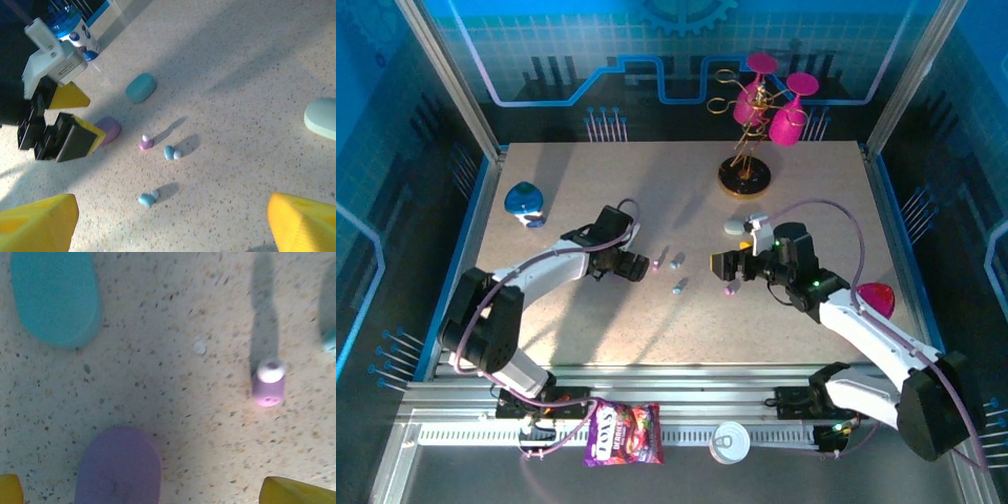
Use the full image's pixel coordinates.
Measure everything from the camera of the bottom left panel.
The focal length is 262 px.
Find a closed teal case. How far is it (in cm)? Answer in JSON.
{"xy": [55, 292], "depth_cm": 12.4}
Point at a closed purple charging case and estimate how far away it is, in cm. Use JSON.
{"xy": [117, 489], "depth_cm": 12.1}
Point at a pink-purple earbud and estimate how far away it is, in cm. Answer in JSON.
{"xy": [269, 383], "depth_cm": 12.8}
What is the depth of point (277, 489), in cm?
8.2
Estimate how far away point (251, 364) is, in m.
0.14
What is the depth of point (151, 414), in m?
0.15
